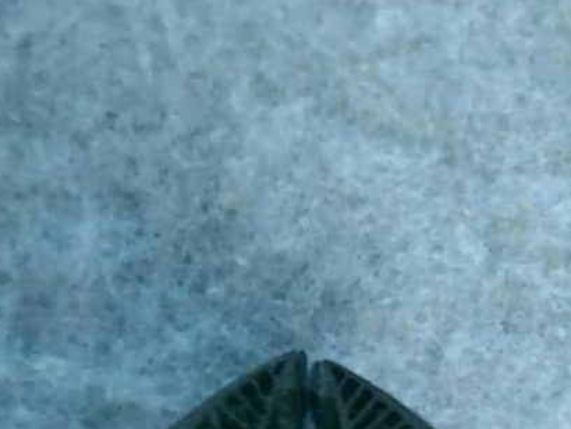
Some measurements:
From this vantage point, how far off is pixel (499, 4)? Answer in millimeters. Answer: 144 millimeters.
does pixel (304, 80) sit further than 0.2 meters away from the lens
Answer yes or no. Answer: No.
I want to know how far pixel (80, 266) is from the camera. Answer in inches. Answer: 5.3 inches.
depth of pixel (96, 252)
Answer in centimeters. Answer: 13.6 centimeters.
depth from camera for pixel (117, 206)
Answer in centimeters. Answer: 13.7 centimeters.
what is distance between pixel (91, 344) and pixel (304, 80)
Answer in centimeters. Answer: 7.2 centimeters.
